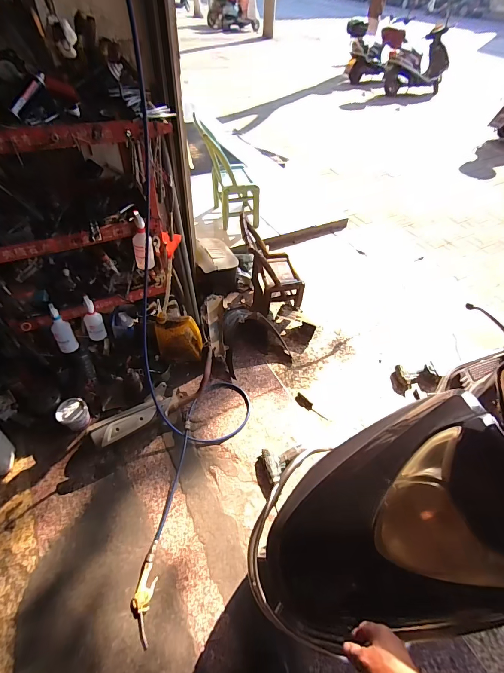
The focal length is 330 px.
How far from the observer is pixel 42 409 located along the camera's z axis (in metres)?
1.398

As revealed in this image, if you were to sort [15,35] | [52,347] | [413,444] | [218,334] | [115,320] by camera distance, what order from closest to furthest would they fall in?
1. [413,444]
2. [15,35]
3. [52,347]
4. [115,320]
5. [218,334]

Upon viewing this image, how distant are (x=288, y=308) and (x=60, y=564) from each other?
145.3 cm

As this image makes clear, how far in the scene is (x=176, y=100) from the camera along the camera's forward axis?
1241 mm

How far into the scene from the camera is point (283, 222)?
2472 millimetres

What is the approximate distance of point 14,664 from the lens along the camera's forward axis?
0.949m

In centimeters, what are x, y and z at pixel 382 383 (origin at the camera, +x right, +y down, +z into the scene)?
(66.3, 23.6, 165.3)

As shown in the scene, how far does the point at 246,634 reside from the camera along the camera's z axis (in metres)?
0.999

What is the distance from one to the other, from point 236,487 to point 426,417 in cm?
83.3

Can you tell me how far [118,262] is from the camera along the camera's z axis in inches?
56.27

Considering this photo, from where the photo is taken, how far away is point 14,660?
0.955 m

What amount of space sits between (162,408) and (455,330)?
1643 mm

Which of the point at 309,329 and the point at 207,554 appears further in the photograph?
the point at 309,329

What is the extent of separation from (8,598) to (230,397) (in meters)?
1.009

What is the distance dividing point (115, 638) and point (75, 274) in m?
1.263

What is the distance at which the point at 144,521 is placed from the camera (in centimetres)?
119.2

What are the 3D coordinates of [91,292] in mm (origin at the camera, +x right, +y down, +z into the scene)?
(-666, -184, 1350)

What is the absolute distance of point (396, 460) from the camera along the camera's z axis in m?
0.746

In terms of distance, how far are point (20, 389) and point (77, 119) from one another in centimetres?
105.7

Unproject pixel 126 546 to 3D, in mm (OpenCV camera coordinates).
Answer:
(-440, 733, 1142)

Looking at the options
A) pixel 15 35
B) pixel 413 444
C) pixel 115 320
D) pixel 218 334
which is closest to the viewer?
pixel 413 444

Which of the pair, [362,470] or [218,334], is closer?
[362,470]

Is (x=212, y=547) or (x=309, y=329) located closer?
(x=212, y=547)
